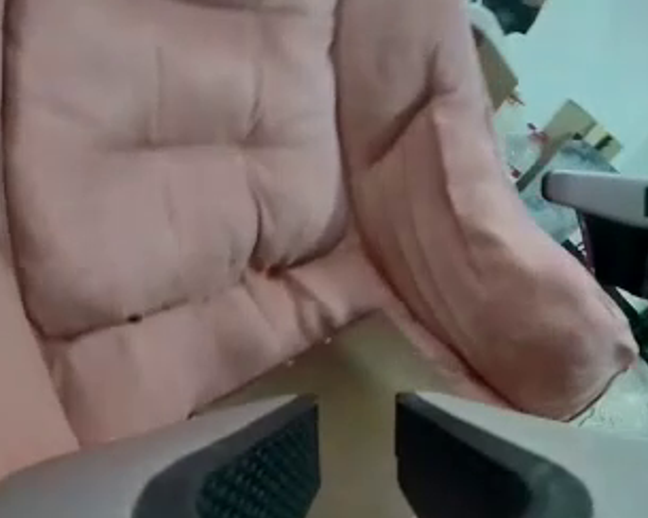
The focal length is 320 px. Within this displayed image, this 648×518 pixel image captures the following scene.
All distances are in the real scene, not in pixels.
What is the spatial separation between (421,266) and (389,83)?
228mm

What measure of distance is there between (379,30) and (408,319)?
1.196 feet

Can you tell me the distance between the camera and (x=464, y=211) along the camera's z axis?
13.29 inches

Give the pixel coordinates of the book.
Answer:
(355,487)

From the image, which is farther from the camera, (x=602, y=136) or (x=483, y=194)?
(x=602, y=136)

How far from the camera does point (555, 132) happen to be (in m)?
2.122

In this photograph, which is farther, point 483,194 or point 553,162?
point 553,162

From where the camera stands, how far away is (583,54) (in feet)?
5.934

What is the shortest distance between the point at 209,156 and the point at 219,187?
33mm

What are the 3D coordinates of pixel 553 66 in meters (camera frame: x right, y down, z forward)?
(1.890, -1.596, 1.996)

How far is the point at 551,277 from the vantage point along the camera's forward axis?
0.299 m

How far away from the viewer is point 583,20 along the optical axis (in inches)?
66.55

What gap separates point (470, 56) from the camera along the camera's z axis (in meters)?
0.345

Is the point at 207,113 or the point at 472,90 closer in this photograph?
the point at 207,113

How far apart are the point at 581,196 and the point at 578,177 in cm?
1.2

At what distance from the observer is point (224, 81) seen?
0.281m

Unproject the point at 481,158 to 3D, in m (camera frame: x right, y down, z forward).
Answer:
(0.192, -0.123, 0.351)

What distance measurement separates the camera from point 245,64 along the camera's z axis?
290mm
